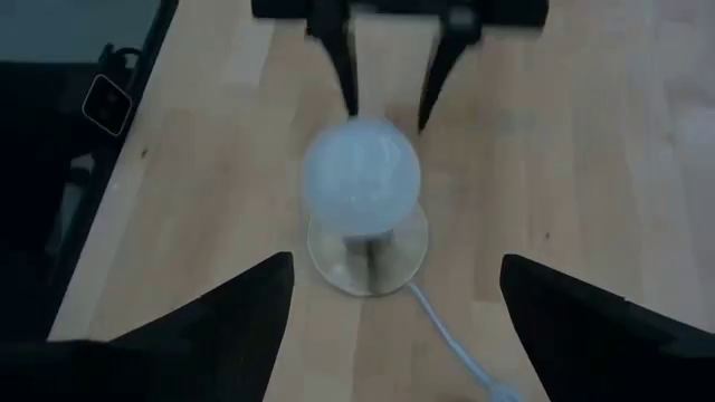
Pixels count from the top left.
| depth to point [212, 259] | 11.9 inches |
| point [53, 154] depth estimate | 13.5 inches |
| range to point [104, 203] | 12.7 inches |
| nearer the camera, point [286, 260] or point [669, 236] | point [286, 260] |
